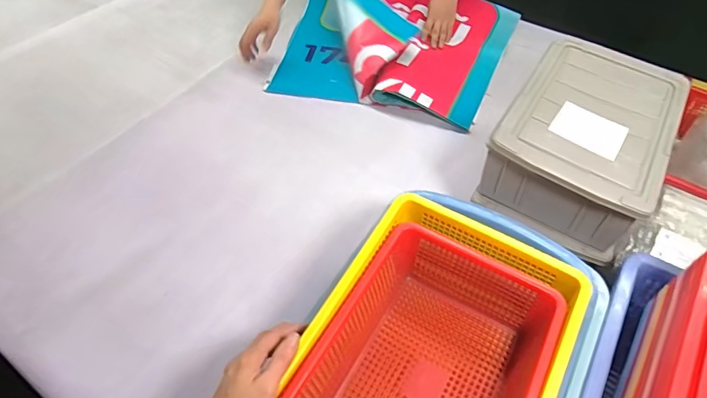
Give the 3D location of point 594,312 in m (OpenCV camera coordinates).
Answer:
(0.278, 0.130, 0.502)

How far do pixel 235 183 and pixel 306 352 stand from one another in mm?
463

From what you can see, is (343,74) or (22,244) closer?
(22,244)

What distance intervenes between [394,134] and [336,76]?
25.1 cm

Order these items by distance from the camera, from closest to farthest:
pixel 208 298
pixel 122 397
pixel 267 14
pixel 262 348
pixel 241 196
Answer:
pixel 262 348 < pixel 122 397 < pixel 208 298 < pixel 241 196 < pixel 267 14

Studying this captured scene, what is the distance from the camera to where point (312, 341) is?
0.468m

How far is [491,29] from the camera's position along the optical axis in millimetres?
1162

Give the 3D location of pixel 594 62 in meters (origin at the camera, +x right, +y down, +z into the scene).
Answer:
(0.382, -0.215, 0.673)

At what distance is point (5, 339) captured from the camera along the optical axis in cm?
68.4

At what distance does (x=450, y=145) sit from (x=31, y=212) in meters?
0.764

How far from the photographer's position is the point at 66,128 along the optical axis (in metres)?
0.968

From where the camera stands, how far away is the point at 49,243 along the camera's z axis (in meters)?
0.782

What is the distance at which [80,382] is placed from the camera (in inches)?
25.18

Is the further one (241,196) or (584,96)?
(241,196)

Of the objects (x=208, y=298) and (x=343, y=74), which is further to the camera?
(x=343, y=74)

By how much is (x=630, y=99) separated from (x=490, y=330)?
1.315 ft

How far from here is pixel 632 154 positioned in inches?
22.12

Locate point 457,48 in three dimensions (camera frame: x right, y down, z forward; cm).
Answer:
(26.7, -38.7, 111.5)

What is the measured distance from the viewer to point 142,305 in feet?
2.319

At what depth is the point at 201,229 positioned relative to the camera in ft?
2.593

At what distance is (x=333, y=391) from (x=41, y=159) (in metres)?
0.732

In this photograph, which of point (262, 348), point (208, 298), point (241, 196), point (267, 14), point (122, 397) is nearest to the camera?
point (262, 348)

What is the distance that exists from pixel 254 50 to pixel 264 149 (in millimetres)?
309
